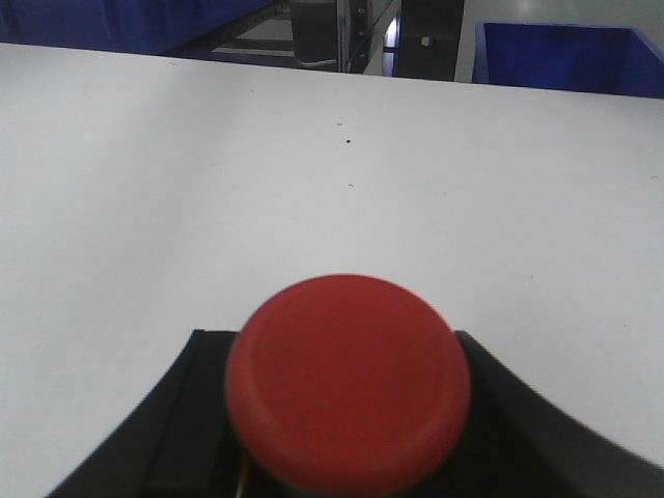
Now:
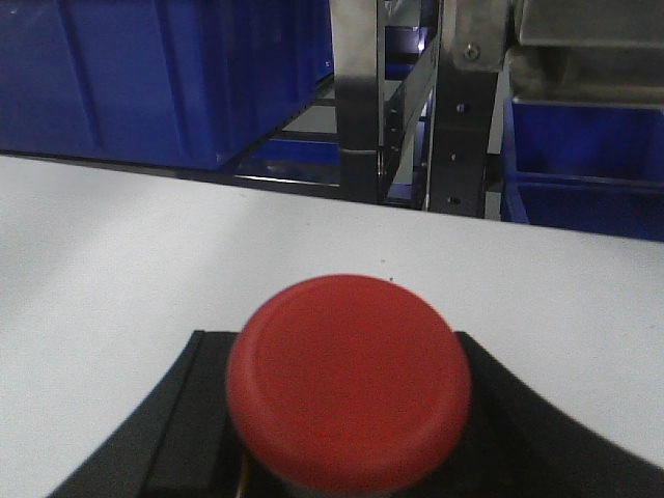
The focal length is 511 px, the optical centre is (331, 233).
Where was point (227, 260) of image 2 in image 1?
[153, 127]
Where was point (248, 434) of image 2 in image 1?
on the gripper
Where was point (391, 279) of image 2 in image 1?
[348, 139]
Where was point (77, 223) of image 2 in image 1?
out of view
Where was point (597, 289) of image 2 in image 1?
[584, 139]
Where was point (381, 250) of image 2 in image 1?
[336, 112]
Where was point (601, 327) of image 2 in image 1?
[590, 173]
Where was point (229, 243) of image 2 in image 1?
[156, 110]
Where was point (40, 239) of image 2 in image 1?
out of view
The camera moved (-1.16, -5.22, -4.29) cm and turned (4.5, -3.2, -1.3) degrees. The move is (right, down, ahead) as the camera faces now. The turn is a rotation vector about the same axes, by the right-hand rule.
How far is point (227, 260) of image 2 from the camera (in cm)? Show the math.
In image 1: (153, 127)
Lens distortion: small
Corrected for the turn = (153, 127) rotated by (-4.5, 3.2, 1.3) degrees = (188, 166)
Disparity in y = 166 - 260 = -94 px
Pixels from centre = 166 - 233 = -67 px
Depth = (focal length * move down - pixels from centre * move ahead) / disparity = (511 * (-5.22) - (-67) * (-4.29)) / (-94) = (-2667.42 - 287.43) / (-94) = -2954.85 / (-94) = 31.4 cm
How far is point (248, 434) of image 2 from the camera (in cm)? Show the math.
In image 1: it moves with the camera, so can't triangulate
Estimated depth: about 7.4 cm
